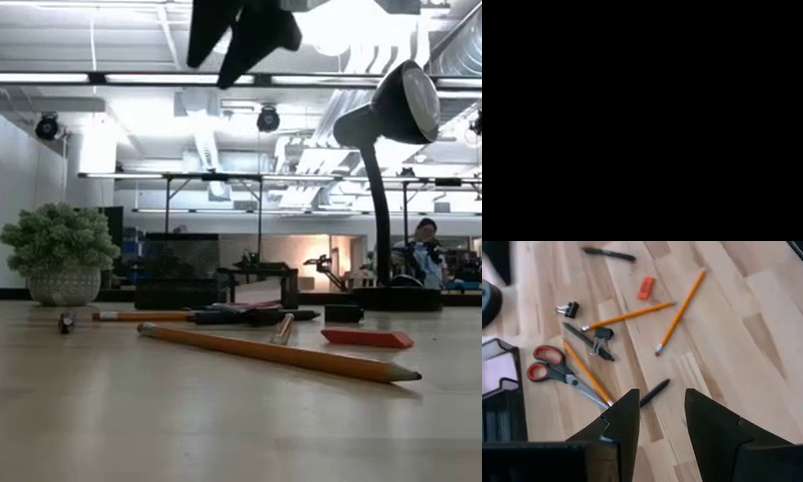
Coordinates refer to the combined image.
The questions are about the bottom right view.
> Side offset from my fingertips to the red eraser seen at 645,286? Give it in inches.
left: 0.5in
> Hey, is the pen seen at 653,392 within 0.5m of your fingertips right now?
yes
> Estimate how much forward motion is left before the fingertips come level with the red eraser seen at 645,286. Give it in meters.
0.350m
